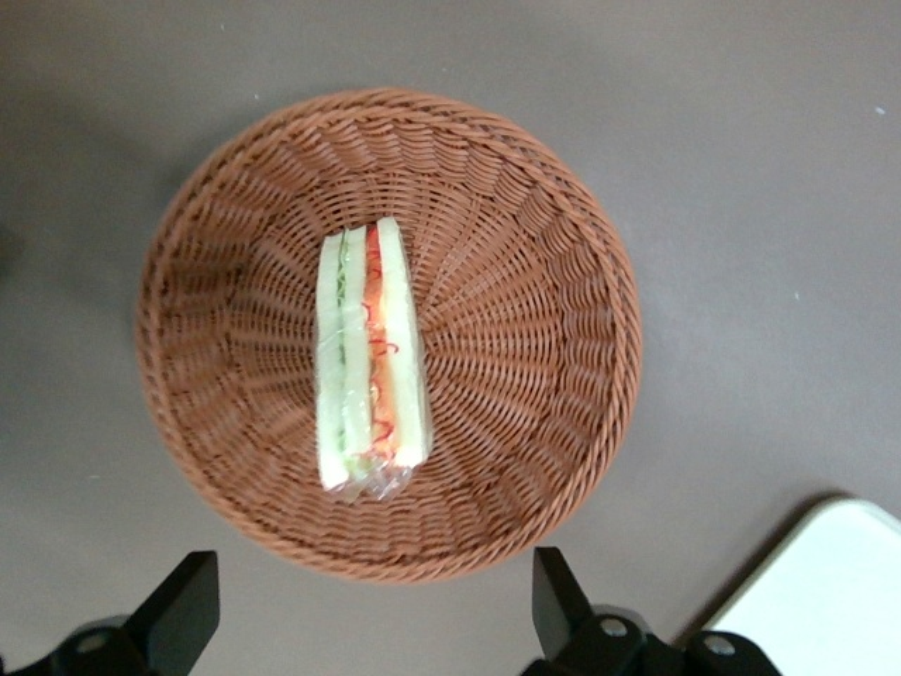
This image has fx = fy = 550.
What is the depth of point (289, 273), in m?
0.343
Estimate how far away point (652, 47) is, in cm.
32.9
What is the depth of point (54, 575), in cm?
40.9
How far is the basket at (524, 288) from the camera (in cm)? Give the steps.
True size ~ 28.7 cm
Opposite edges: (144, 275), (633, 397)
Apparent size = sqrt((633 - 144)**2 + (397 - 275)**2) = 504 px
Depth = focal length * true size / apparent size = 550 * 28.7 / 504 = 31.3 cm
